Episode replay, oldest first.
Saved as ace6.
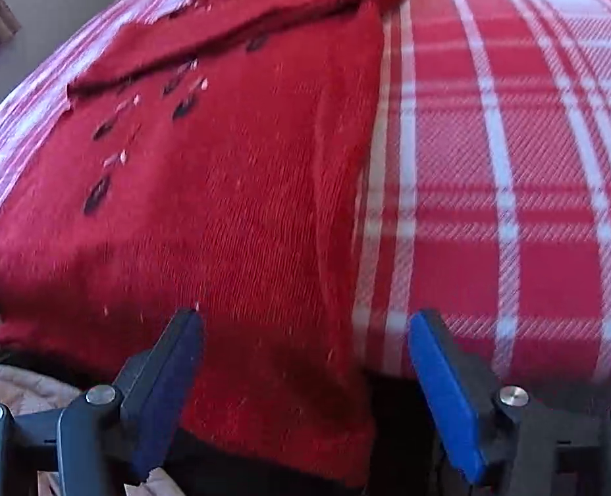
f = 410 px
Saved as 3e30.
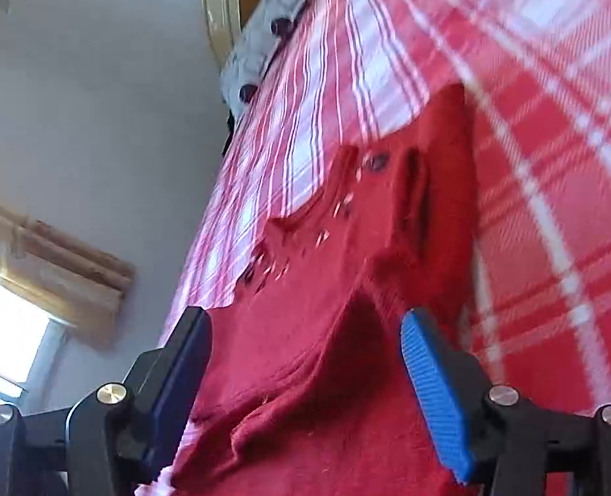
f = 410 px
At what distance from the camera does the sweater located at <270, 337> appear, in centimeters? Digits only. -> 35.7
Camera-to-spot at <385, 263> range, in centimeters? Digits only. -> 18.1
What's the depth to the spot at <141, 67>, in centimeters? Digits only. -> 195.7
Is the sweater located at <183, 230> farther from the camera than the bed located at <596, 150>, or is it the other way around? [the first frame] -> sweater
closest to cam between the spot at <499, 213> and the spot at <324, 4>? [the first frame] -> spot at <499, 213>
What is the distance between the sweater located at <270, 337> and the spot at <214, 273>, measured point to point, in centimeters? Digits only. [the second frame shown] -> 40.6
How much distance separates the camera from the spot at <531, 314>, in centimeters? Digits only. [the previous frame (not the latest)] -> 13.1
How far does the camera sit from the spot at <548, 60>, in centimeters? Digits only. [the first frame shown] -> 17.1
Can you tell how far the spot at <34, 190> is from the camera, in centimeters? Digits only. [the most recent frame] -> 163.0
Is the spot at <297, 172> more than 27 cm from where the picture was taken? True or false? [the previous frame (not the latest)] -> false
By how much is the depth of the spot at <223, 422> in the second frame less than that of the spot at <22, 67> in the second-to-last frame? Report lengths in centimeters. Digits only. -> 96.9
